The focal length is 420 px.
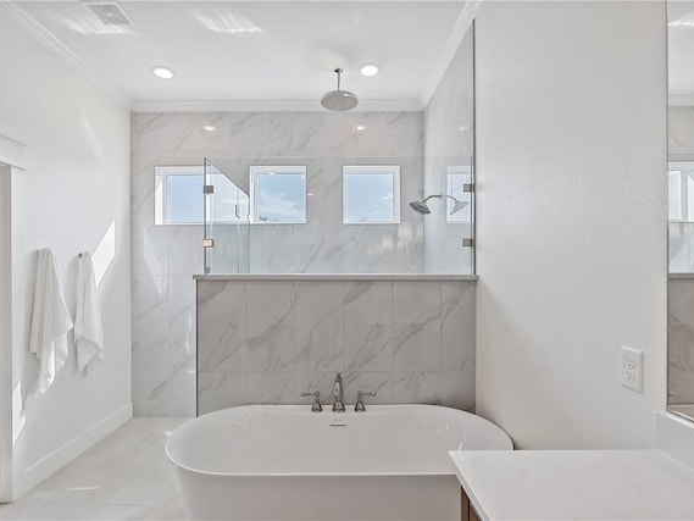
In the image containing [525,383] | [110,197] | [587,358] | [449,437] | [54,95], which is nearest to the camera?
[587,358]

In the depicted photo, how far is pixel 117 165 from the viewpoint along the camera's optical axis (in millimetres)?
3665

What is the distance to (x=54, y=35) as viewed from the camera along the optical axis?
2.75 meters

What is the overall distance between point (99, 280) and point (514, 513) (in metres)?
3.44

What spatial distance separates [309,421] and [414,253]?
48.3 inches

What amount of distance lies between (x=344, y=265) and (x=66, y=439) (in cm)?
231

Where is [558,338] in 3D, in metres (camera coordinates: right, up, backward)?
(0.78, -0.29, -1.57)

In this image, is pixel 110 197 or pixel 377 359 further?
pixel 110 197

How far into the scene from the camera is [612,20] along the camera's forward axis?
49.7 inches

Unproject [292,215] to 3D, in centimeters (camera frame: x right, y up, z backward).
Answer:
(-37, 31, -286)

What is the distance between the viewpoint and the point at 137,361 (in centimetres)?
382

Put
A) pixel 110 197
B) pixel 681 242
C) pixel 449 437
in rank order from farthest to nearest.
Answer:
pixel 110 197 > pixel 449 437 > pixel 681 242

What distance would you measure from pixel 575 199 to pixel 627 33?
1.64 ft

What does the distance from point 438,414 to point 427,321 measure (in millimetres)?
537

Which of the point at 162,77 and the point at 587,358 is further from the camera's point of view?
the point at 162,77

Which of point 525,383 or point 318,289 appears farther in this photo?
point 318,289

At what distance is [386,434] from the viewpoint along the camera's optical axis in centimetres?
245

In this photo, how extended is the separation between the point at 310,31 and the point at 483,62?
44.0 inches

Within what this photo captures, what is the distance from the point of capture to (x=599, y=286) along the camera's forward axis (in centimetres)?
132

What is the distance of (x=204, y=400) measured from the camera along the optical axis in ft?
8.33

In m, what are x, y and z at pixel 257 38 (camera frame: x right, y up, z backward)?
(-0.59, 1.48, -2.79)

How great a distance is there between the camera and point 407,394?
2.58 m

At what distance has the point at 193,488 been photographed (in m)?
1.77
